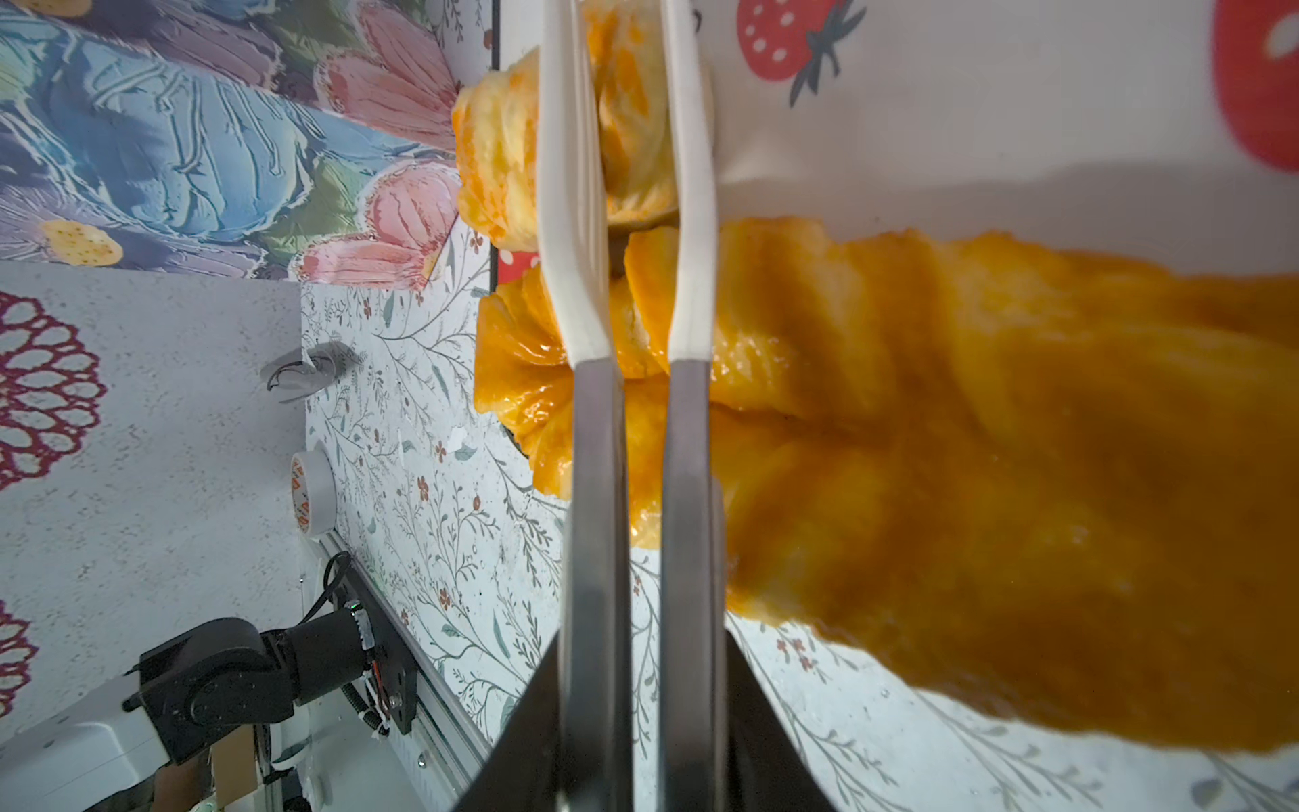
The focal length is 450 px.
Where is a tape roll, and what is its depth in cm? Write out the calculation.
Location: (310, 484)
Edges: (308, 450), (318, 535)
Apparent size = sqrt((318 - 308)**2 + (535 - 450)**2) = 86 px
Real size ~ 9.1 cm
Depth = focal length * real size / apparent size = 450 * 9.1 / 86 = 47.6 cm
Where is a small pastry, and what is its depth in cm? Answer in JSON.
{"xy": [633, 141], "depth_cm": 12.3}
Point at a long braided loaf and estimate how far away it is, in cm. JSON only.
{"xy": [914, 421], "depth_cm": 8.8}
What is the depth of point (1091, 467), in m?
0.065
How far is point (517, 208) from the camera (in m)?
0.163
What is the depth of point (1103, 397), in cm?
6.4
